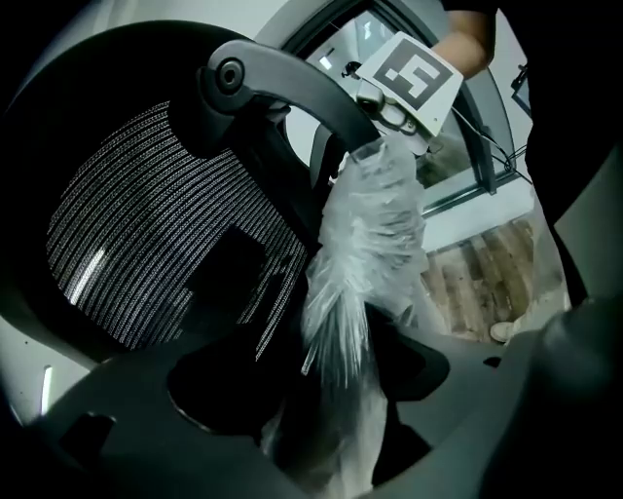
Query: From the viewpoint of this shot, is the point at x=322, y=154 under 0.084m away? Return a boolean.
Result: False
Query: Camera-to-point at x=447, y=265 range? Measure in m. Just the number.
Result: 0.856
Query: In three-dimensional space, how far apart are the point at x=322, y=154 and the point at x=447, y=265? Measure in m. Just the number.
Result: 1.228
